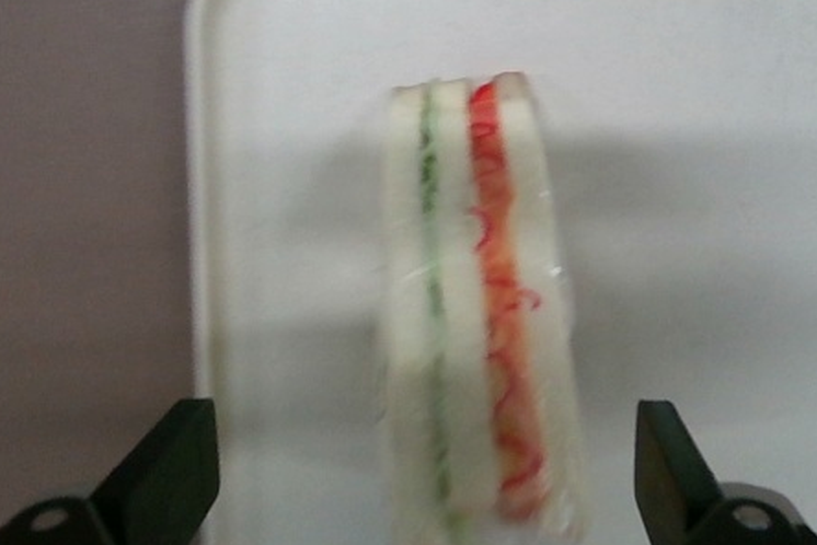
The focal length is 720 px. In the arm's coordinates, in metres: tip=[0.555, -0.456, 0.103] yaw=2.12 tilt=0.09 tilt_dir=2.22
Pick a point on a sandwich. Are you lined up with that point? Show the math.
Sandwich: pixel (471, 319)
Where the gripper would land: (430, 381)
Error right in the image ≈ 0.010 m
Error up in the image ≈ 0.013 m
Image right, in the arm's axes = (cos(yaw), sin(yaw)) = (cos(2.12), sin(2.12)) = (-0.522, 0.853)
Image up, in the arm's axes = (-sin(yaw), cos(yaw)) = (-0.853, -0.522)
Move = error right · image right + error up · image up = 0.010 · (-0.522, 0.853) + 0.013 · (-0.853, -0.522) = (-0.016, 0.002) m
Target = tip + move = (0.555, -0.456) + (-0.016, 0.002) = (0.539, -0.454) m
Distance to move = √((-0.016)² + 0.002²) = 0.016 m
Lined up (within 0.02 m)? 0.016 < 0.02, so yes
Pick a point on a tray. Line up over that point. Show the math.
Tray: pixel (810, 192)
Where the gripper would land: (430, 381)
Error right in the image ≈ 0.148 m
Error up in the image ≈ 0.028 m
Image right, in the arm's axes = (cos(yaw), sin(yaw)) = (cos(2.12), sin(2.12)) = (-0.522, 0.853)
Image up, in the arm's axes = (-sin(yaw), cos(yaw)) = (-0.853, -0.522)
Move = error right · image right + error up · image up = 0.148 · (-0.522, 0.853) + 0.028 · (-0.853, -0.522) = (-0.101, 0.112) m
Target = tip + move = (0.555, -0.456) + (-0.101, 0.112) = (0.454, -0.344) m
Distance to move = √((-0.101)² + 0.112²) = 0.151 m
Lined up before moving (within 0.02 m)? 0.151 ≥ 0.02, so no
